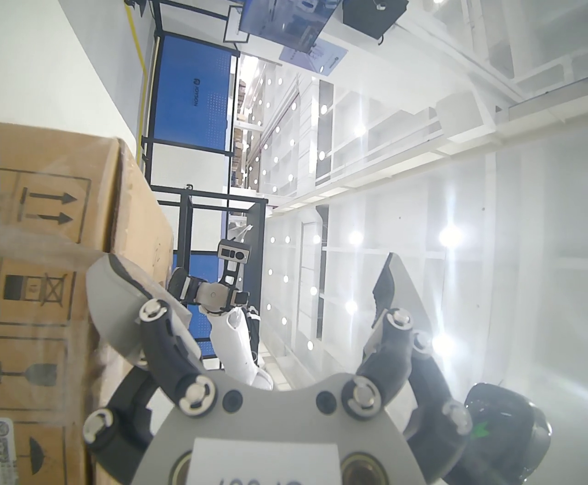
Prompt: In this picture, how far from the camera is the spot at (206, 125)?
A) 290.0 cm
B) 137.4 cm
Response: A

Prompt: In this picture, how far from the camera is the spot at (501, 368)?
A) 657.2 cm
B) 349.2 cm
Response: B

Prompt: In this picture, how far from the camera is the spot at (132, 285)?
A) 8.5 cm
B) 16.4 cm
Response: A

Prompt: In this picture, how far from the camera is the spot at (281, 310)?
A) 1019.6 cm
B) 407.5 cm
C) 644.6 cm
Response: C

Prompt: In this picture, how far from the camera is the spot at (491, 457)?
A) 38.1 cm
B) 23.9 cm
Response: A

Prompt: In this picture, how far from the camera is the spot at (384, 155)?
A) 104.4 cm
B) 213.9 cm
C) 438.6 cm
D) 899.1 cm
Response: C

